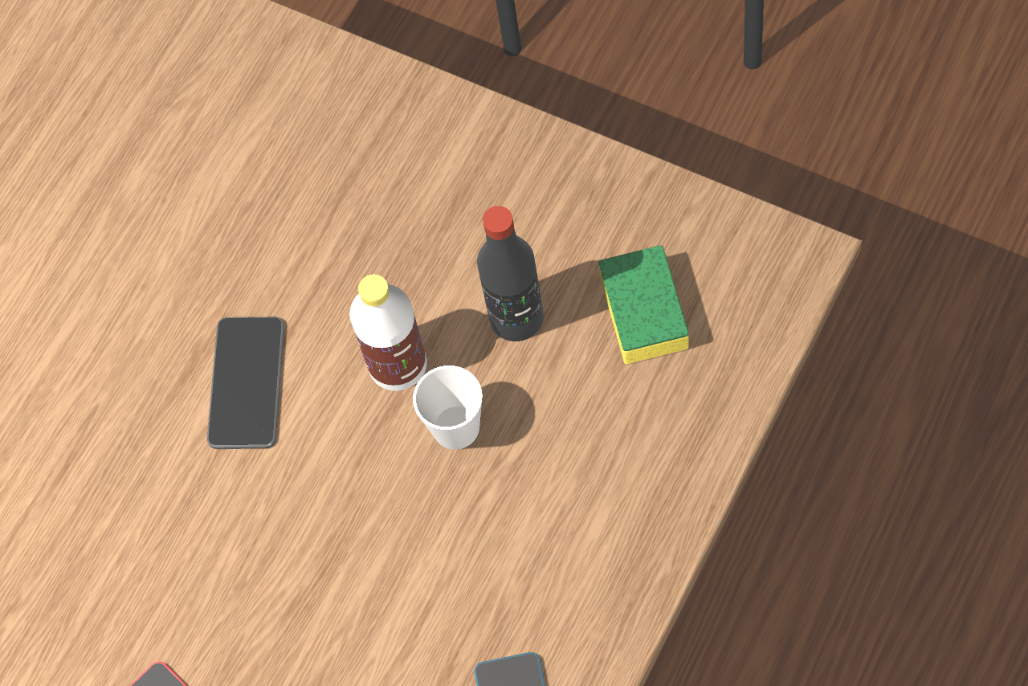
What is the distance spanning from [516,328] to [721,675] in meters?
0.875

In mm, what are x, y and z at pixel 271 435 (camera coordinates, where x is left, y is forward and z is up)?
(262, 2367, -100)

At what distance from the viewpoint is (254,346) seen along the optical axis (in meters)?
2.413

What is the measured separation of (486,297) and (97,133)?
543mm

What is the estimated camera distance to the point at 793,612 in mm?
3072

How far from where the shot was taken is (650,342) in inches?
92.14

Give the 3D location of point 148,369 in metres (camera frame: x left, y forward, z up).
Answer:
(0.402, 2.422, -0.029)

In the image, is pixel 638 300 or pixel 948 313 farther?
pixel 948 313

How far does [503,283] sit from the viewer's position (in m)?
2.270

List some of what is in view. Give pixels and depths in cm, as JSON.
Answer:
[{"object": "bottle", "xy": [388, 334], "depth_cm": 226.3}, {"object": "phone", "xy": [246, 383], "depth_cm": 239.6}]

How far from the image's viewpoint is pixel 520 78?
3.468 metres

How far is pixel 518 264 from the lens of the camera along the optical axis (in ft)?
7.408

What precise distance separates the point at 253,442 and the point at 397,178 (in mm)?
353

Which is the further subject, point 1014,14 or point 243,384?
point 1014,14

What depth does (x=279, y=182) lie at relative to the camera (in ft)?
8.220

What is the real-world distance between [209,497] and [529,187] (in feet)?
1.639

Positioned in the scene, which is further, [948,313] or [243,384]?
[948,313]

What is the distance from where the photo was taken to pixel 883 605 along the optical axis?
120.68 inches
